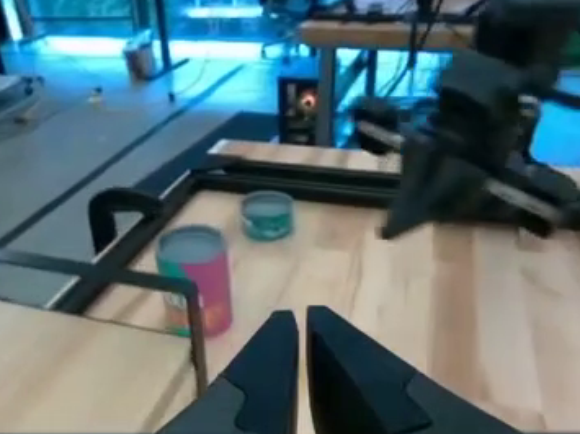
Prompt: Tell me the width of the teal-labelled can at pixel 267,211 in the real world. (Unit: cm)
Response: 5.9 cm

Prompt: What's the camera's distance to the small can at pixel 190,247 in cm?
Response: 45.6 cm

